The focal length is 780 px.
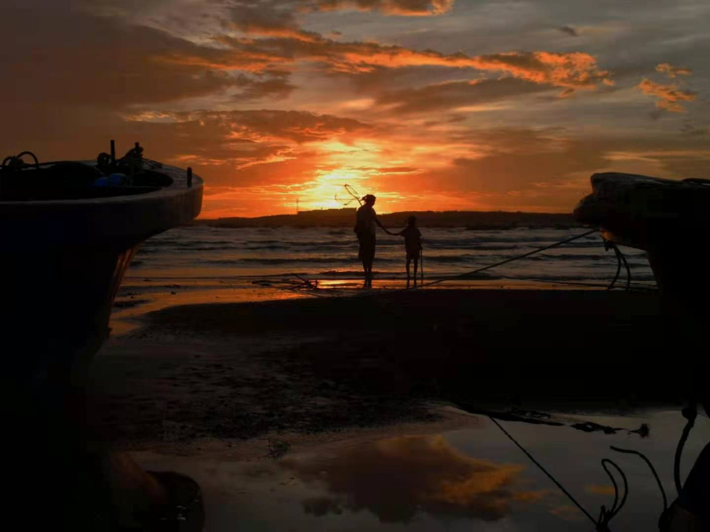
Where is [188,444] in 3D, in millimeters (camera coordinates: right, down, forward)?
(-1328, 1432, 6270)

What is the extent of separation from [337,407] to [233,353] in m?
3.45

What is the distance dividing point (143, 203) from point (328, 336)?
18.3ft

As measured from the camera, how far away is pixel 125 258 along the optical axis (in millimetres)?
7875

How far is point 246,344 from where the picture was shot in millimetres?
11414

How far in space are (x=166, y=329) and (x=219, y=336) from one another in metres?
1.21

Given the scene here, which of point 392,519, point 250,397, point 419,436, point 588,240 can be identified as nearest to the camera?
point 392,519

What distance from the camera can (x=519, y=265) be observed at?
1302 inches

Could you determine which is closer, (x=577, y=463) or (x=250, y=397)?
(x=577, y=463)

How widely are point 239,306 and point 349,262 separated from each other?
802 inches

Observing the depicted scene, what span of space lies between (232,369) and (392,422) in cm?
310

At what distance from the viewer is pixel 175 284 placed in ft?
76.2

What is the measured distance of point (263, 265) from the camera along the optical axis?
34.2 m

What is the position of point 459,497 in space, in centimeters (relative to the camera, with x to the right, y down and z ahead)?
(68, 150, 509)

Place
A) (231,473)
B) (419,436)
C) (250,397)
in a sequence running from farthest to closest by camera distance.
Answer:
(250,397)
(419,436)
(231,473)

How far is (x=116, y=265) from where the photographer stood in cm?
693

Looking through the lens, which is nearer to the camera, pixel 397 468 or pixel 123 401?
pixel 397 468

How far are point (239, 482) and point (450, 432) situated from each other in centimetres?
210

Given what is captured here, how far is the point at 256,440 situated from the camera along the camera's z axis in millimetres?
6395

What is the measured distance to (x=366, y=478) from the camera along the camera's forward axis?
5445 mm

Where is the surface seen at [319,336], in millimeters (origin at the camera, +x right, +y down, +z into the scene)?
(-552, 1079, 12047)

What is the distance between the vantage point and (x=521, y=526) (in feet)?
15.2
